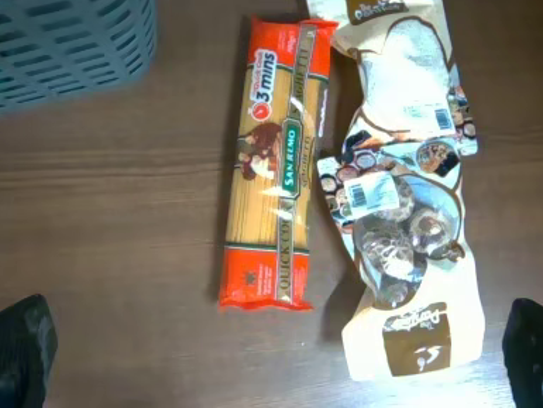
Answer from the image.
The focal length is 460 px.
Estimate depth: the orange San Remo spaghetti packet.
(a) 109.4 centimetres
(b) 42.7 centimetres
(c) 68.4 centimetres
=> b
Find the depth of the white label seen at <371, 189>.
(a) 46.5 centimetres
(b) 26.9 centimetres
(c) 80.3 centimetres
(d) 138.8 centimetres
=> a
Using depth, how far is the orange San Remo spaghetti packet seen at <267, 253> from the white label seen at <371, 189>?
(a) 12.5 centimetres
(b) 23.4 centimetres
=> a
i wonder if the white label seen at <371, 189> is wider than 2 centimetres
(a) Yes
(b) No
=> a
